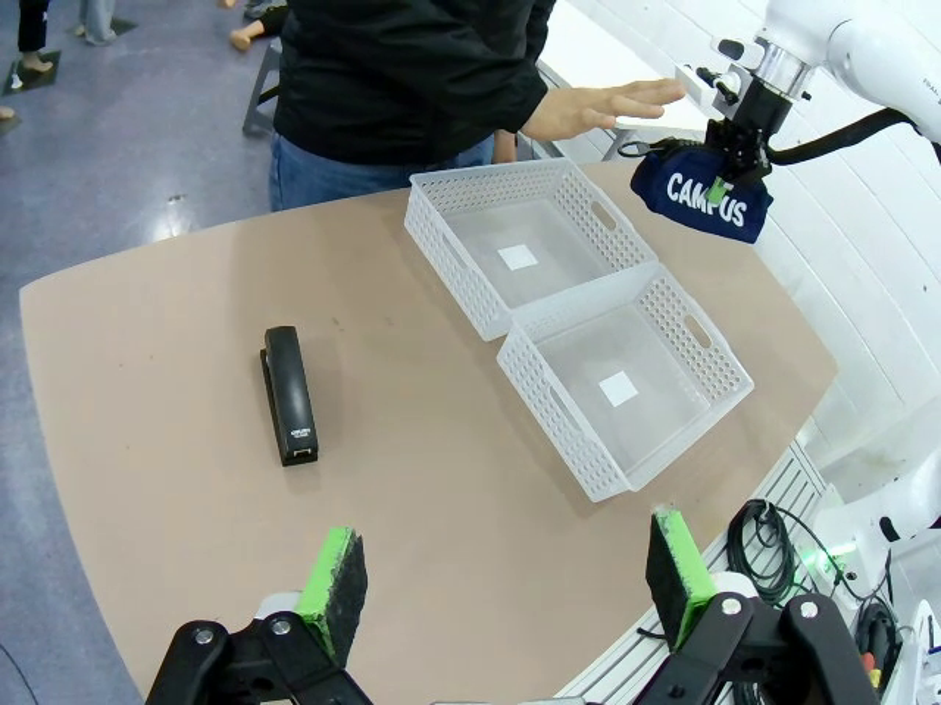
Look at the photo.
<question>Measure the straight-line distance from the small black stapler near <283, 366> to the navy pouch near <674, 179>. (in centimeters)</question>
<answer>45.9</answer>
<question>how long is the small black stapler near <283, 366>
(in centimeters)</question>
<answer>11.8</answer>
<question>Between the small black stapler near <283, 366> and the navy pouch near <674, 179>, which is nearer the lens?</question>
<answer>small black stapler</answer>
